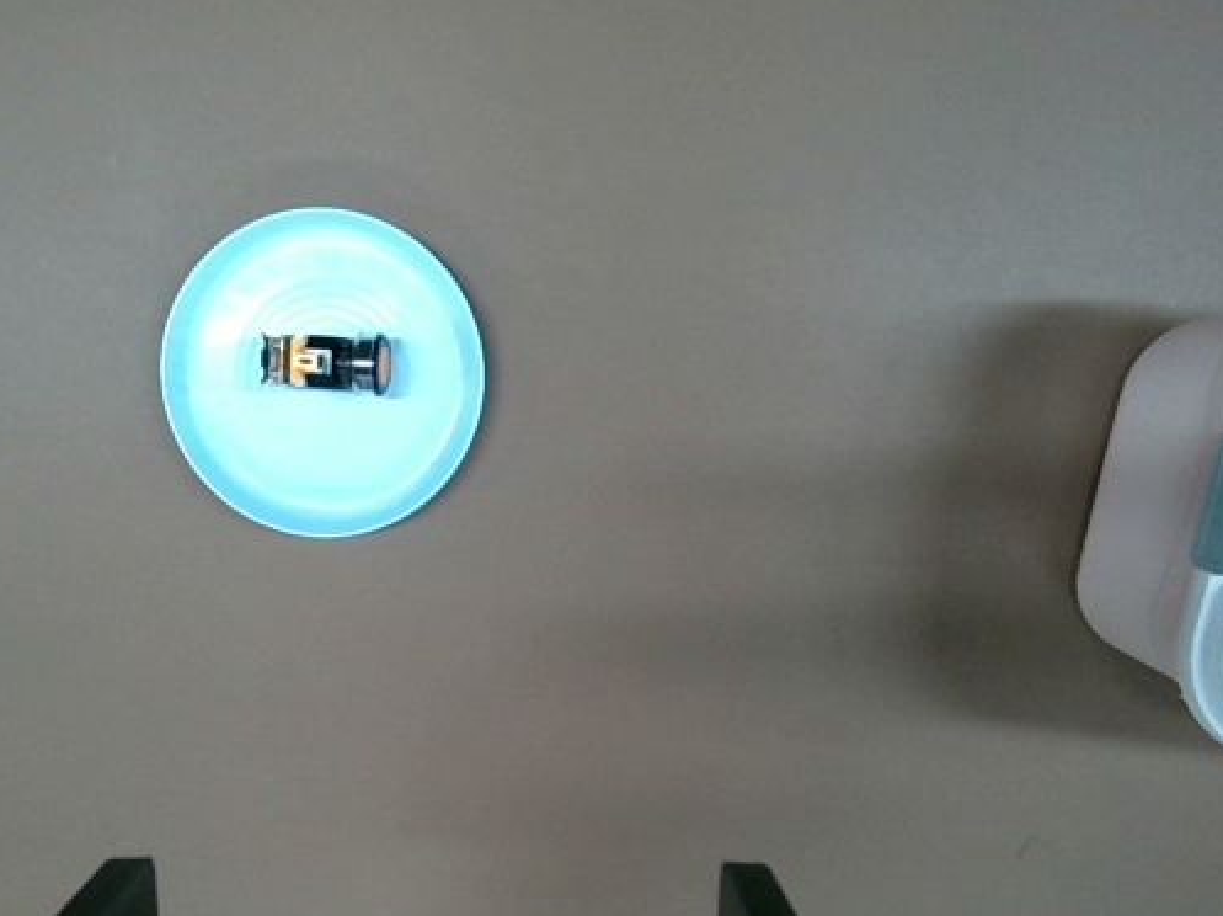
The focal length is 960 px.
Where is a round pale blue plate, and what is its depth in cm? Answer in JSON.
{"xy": [306, 459], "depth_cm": 56.6}
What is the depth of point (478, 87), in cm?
53.2
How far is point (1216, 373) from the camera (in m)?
0.457
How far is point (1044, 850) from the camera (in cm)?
60.7
